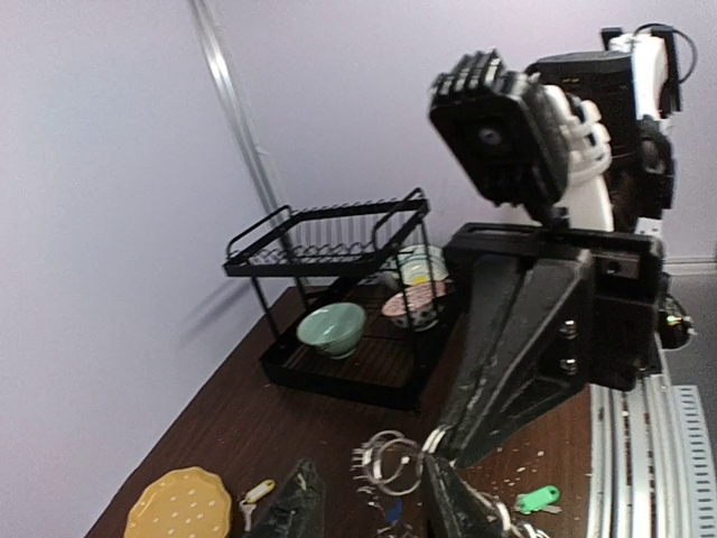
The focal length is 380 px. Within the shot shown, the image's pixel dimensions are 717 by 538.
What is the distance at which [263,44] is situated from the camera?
0.692m

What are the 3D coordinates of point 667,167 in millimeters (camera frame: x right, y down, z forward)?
(201, -76, 192)

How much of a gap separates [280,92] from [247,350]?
572mm

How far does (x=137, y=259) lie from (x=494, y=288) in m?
0.662

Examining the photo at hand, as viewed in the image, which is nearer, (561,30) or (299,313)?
(561,30)

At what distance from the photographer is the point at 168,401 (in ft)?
2.084

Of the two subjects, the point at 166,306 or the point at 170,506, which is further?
the point at 166,306

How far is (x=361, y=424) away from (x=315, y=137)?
23.40 inches

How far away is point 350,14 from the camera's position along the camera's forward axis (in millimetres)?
596

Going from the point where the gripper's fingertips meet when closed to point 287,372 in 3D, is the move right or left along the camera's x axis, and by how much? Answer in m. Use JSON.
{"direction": "left", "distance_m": 0.134}

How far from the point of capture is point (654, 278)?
0.117m

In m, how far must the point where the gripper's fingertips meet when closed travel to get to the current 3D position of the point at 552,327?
0.077

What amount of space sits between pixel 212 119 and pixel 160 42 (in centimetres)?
22.2

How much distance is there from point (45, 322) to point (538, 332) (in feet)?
2.134

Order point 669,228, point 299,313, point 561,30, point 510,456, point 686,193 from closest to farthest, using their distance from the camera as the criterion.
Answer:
point 510,456
point 561,30
point 686,193
point 669,228
point 299,313

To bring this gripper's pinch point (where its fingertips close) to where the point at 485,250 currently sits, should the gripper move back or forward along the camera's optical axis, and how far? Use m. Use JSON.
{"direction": "forward", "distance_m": 0.060}

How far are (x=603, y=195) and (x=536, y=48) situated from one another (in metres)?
0.560

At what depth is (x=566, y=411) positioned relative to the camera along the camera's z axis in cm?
43.7

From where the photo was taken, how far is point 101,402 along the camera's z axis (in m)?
0.510

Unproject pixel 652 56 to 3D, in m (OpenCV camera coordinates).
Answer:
(0.284, -0.224, 0.258)

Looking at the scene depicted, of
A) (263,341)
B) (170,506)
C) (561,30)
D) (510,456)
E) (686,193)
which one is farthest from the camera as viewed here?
(263,341)

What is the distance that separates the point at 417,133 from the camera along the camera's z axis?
0.694 metres

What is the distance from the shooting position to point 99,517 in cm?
45.2

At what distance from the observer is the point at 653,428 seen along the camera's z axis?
0.358 m

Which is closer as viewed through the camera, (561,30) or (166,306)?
(561,30)

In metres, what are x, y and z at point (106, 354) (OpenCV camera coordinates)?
(-0.452, 0.128, 0.533)

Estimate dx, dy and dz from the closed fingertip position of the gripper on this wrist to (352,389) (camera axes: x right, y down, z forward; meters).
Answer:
(-0.025, 0.104, 0.430)
